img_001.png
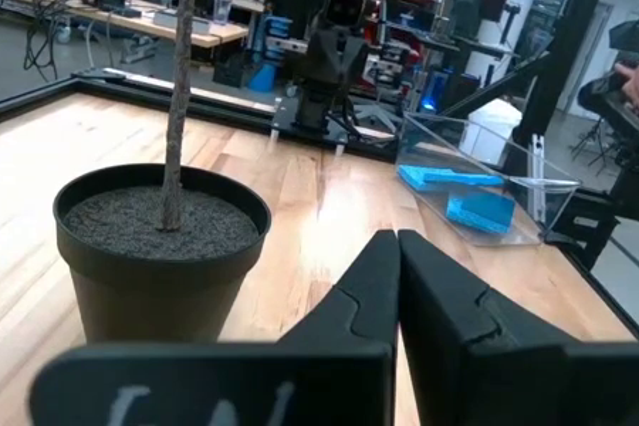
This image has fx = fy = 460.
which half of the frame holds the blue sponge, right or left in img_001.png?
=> right
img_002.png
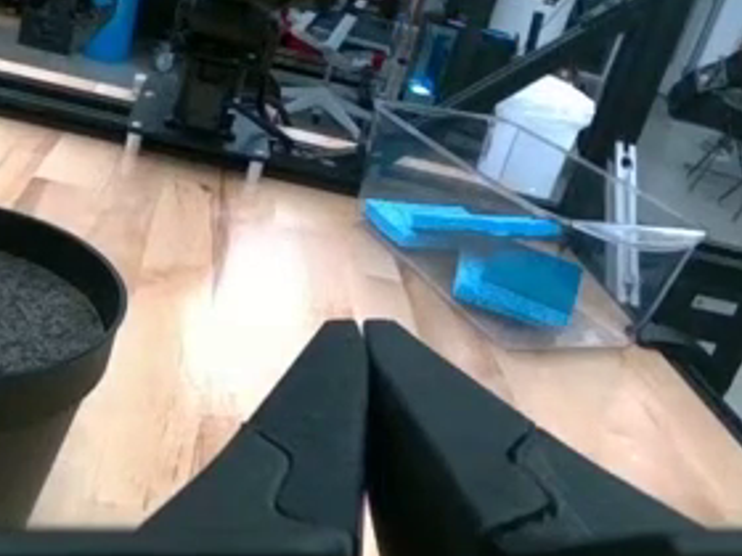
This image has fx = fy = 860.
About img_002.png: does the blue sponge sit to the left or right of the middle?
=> right
